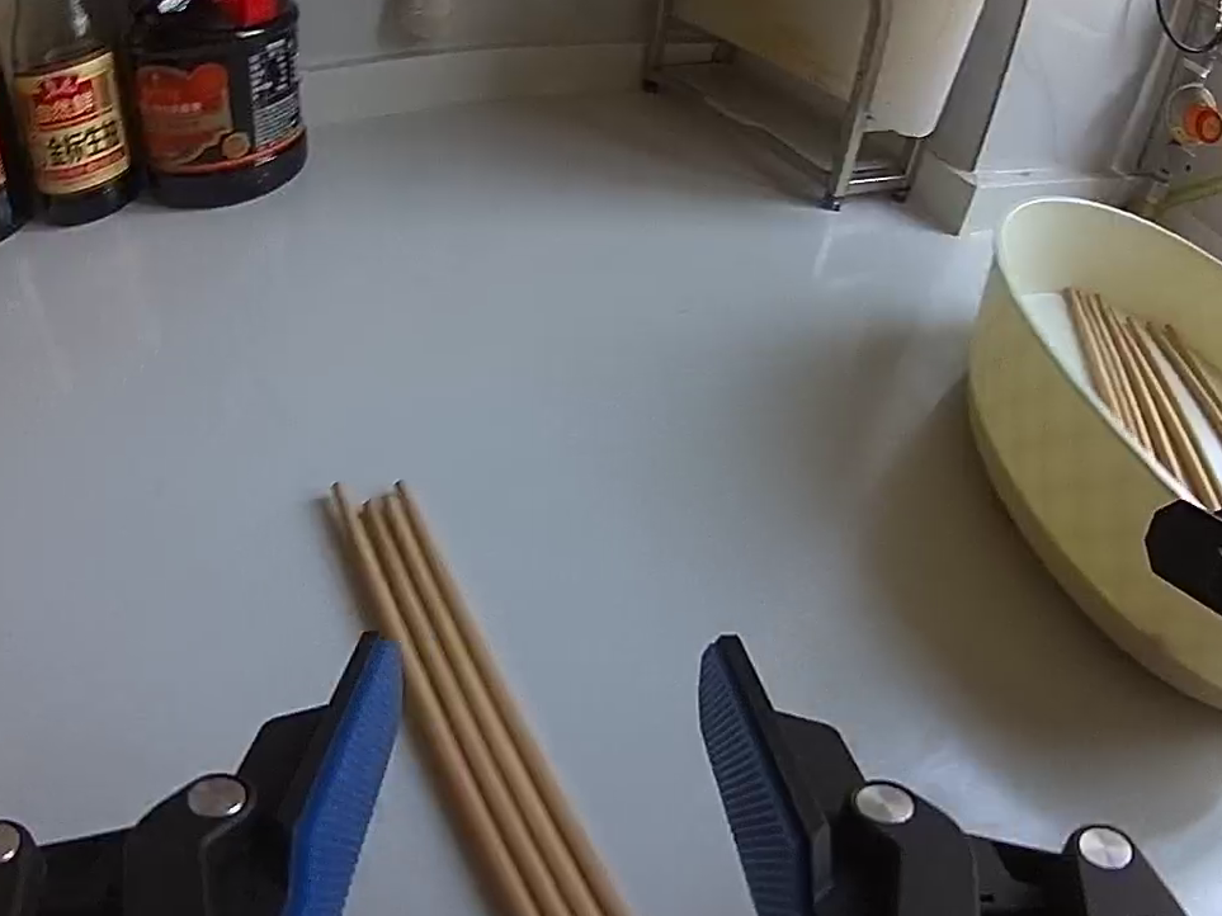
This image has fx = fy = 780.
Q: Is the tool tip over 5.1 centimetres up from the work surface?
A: Yes.
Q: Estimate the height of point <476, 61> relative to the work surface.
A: Its height is 3.2 centimetres.
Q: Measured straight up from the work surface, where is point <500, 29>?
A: Its height is 5.4 centimetres.
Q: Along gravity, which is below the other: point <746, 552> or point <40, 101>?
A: Point <746, 552> is lower.
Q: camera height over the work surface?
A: The camera is at 20.0 centimetres.
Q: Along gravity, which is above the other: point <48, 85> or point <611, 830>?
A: Point <48, 85> is higher.
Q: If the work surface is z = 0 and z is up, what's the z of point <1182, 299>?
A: It's 5.0 centimetres up.
